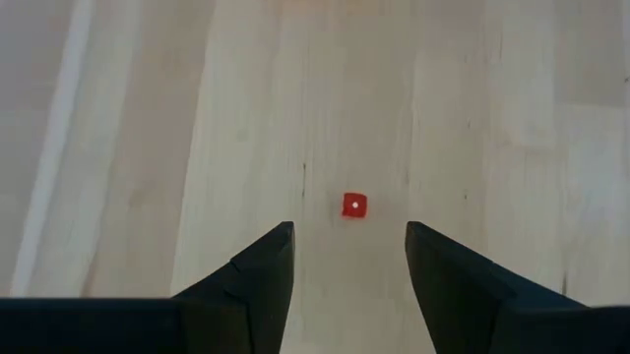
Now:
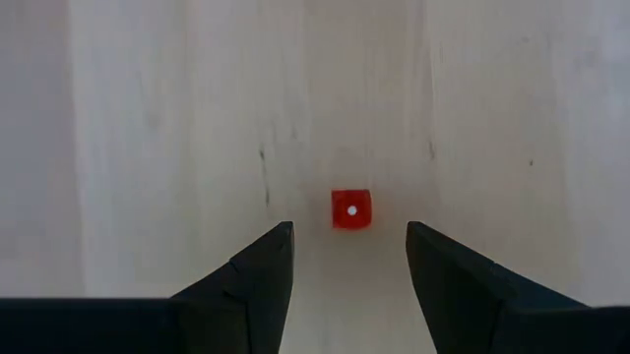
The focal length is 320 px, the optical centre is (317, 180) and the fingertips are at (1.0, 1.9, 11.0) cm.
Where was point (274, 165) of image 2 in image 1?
[310, 173]
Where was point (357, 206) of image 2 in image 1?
[358, 203]
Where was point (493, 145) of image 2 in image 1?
[444, 180]
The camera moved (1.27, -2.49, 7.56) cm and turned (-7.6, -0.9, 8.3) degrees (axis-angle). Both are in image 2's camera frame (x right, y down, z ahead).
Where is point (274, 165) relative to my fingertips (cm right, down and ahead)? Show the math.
In image 1: (310, 173)
Lens distortion: small
Corrected for the turn = (310, 173) rotated by (7.6, 0.9, -8.3) degrees = (311, 131)
Disparity in x = 311 - 274 = 37 px
Pixels from centre = 311 - 317 = -6 px
Depth = (focal length * move right - pixels from centre * move ahead) / disparity = (320 * 1.27 - (-6) * 7.56) / 37 = (406.4 - (-45.36)) / 37 = 451.76 / 37 = 12.2 cm
Right of the camera = (x - centre x) * depth / focal length = (274 - 317) * 12.2 / 320 = -1.6 cm
Down from the camera = (y - centre y) * depth / focal length = (165 - 180) * 12.2 / 320 = -0.6 cm
From the fingertips = (right, down, depth) - fingertips = (-1.6, -0.6, 12.2) - (1.0, 1.9, 11.0) = (-2.6, -2.5, 1.2) cm
Between the fingers? no
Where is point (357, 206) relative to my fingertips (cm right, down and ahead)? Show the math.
In image 1: (358, 203)
Lens distortion: small
Corrected for the turn = (358, 203) rotated by (7.6, 0.9, -8.3) degrees = (363, 154)
Disparity in y = 154 - 206 = -52 px
Pixels from centre = 154 - 180 = -26 px
Depth = (focal length * move down - pixels from centre * move ahead) / disparity = (320 * (-2.49) - (-26) * 7.56) / (-52) = (-796.8 - (-196.56)) / (-52) = -600.24 / (-52) = 11.5 cm
Right of the camera = (x - centre x) * depth / focal length = (357 - 317) * 11.5 / 320 = 1.4 cm
Down from the camera = (y - centre y) * depth / focal length = (206 - 180) * 11.5 / 320 = 0.9 cm
From the fingertips = (right, down, depth) - fingertips = (1.4, 0.9, 11.5) - (1.0, 1.9, 11.0) = (0.4, -1.0, 0.5) cm
Between the fingers? maybe
